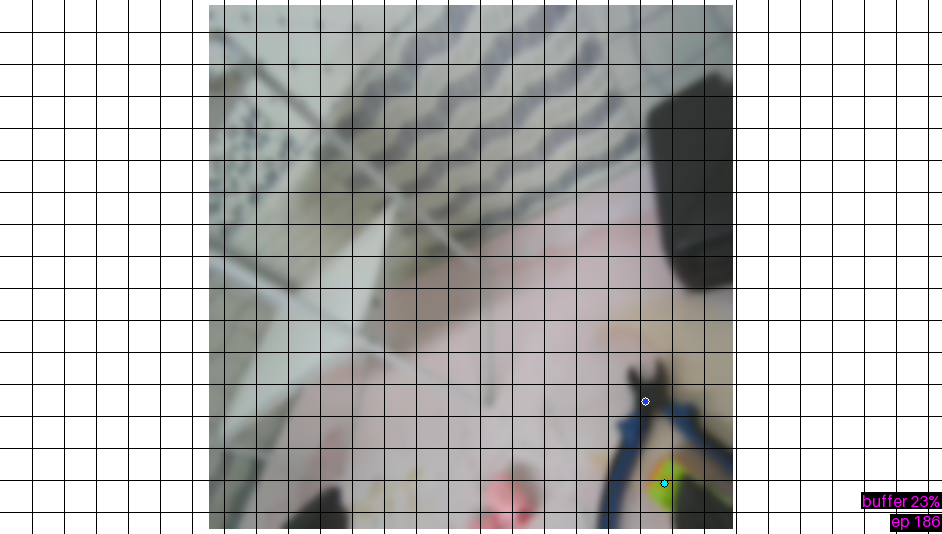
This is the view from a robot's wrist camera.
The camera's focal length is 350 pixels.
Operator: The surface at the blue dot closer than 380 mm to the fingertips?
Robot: yes
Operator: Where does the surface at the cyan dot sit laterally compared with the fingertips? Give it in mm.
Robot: 95 mm to the right
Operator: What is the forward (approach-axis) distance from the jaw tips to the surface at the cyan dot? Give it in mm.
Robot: approximately 82 mm
